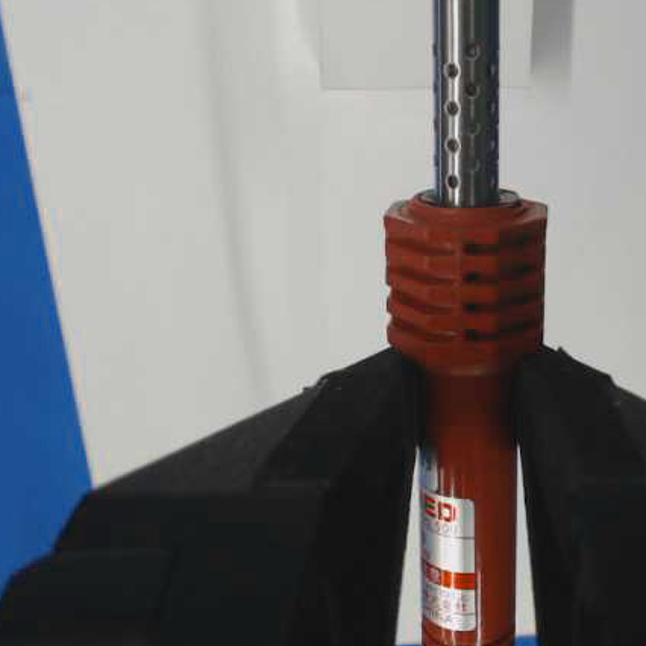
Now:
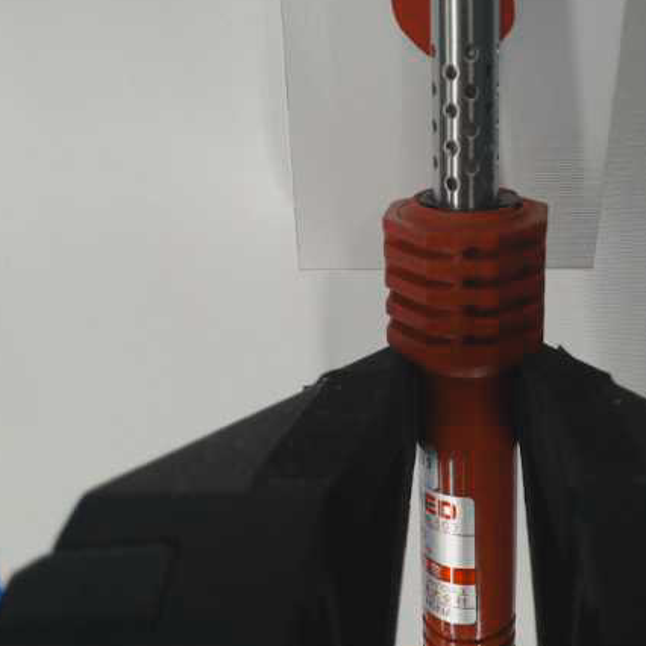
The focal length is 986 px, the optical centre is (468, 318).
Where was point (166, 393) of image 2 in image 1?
[212, 198]
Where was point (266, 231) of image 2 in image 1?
[291, 52]
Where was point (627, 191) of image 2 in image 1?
[555, 17]
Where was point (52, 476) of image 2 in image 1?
[120, 278]
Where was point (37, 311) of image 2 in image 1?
[118, 123]
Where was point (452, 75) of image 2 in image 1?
moved
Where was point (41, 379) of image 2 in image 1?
[117, 185]
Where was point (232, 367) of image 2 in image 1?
[264, 174]
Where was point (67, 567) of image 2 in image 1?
on the gripper
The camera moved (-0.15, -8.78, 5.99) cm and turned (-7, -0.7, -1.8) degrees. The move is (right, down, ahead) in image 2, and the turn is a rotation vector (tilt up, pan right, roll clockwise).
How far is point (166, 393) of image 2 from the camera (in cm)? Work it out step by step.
Same point in image 1: (212, 198)
Lens distortion: small
Without the rotation = (212, 198) rotated by (7, 0.7, 1.8) degrees = (225, 66)
Parallax in y = 66 - 393 = -327 px
Pixels from centre = 66 - 318 = -252 px
Depth = (focal length · move down - pixels from centre · move ahead) / parallax = (986 · (-8.78) - (-252) · 5.99) / (-327) = (-8657.08 - (-1509.48)) / (-327) = -7147.6 / (-327) = 21.9 cm
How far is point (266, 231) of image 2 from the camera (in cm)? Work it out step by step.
Same point in image 1: (291, 52)
Lens distortion: small
Without the rotation = (291, 52) rotated by (7, 0.7, 1.8) degrees = (307, -87)
Parallax in y = -87 - 231 = -318 px
Pixels from centre = -87 - 318 = -405 px
Depth = (focal length · move down - pixels from centre · move ahead) / parallax = (986 · (-8.78) - (-405) · 5.99) / (-318) = (-8657.08 - (-2425.95)) / (-318) = -6231.13 / (-318) = 19.6 cm
